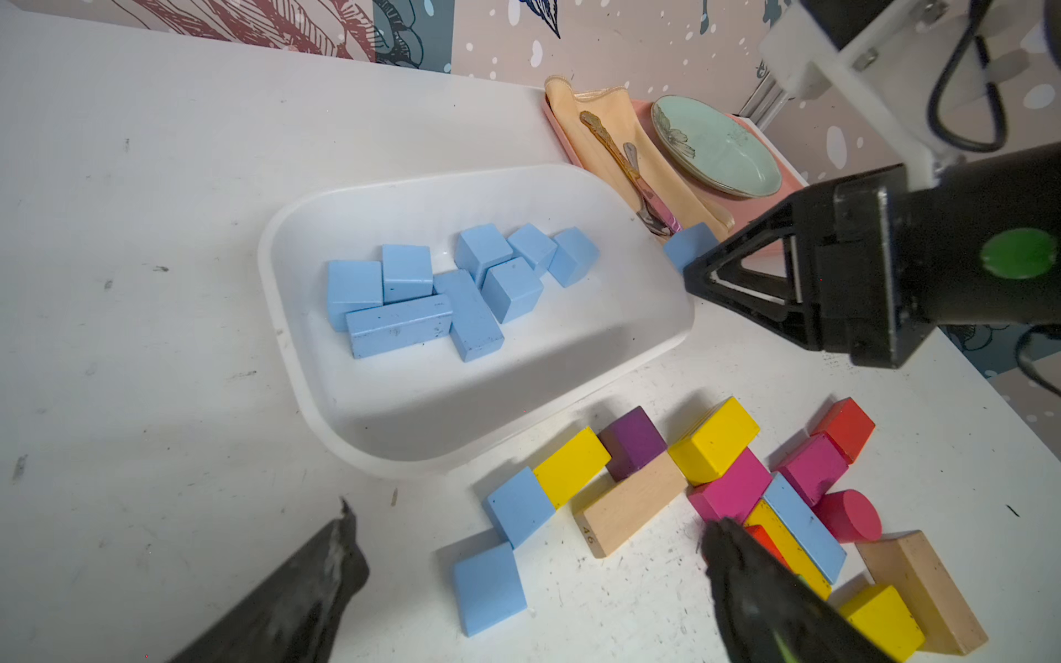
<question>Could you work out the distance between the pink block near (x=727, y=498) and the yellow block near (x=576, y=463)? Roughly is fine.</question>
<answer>roughly 11 centimeters</answer>
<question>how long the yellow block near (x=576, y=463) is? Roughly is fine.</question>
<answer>roughly 5 centimeters</answer>
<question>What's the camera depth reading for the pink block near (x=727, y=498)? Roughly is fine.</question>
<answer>roughly 24 centimeters</answer>
